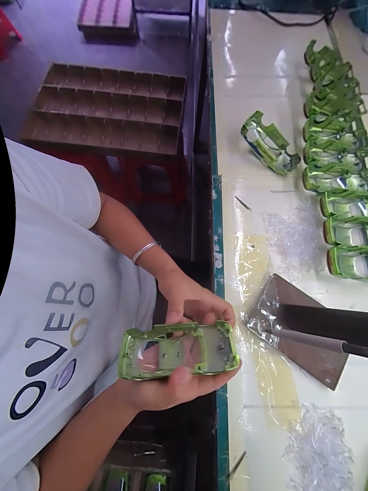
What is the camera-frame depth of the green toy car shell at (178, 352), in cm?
22.0
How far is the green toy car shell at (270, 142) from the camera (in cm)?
35.5
